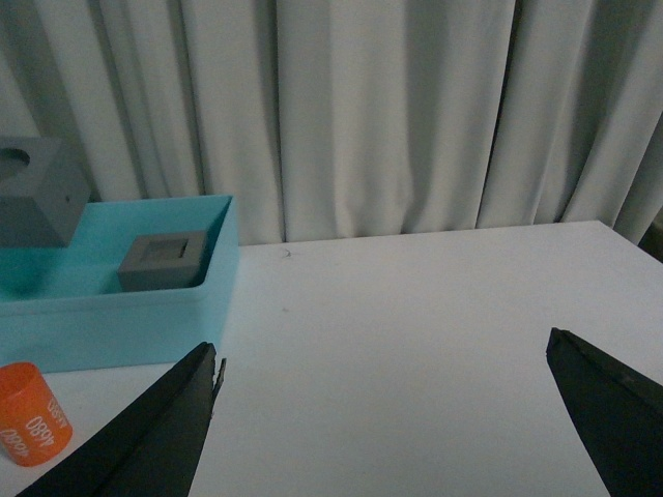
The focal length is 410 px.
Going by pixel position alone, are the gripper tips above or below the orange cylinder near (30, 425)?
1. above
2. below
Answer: 1.
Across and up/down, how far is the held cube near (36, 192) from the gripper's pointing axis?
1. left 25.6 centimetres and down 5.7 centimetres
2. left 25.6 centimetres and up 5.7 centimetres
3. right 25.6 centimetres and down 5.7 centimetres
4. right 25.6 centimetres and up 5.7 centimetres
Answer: 1.
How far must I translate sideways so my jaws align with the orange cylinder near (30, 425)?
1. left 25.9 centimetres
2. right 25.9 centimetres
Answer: 1.
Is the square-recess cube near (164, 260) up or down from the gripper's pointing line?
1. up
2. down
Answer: 2.
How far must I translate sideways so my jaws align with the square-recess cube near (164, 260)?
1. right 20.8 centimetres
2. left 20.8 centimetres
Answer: 2.
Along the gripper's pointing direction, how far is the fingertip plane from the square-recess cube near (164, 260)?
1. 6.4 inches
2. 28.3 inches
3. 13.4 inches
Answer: 3.
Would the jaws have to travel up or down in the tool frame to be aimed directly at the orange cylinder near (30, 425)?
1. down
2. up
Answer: 1.
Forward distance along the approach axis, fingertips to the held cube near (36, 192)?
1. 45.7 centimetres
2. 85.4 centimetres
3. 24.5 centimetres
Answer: 3.
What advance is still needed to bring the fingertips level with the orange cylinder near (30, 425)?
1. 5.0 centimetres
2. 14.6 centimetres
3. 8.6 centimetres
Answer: 2.
